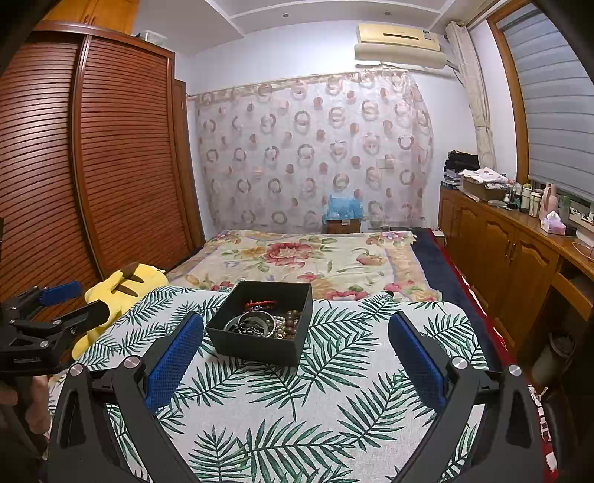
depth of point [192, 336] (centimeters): 9.8
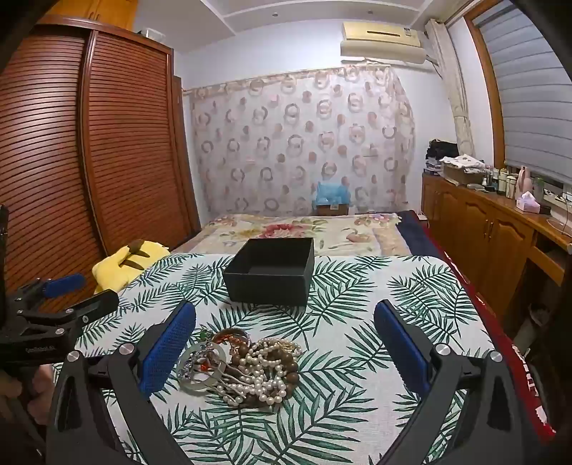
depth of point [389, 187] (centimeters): 197.5
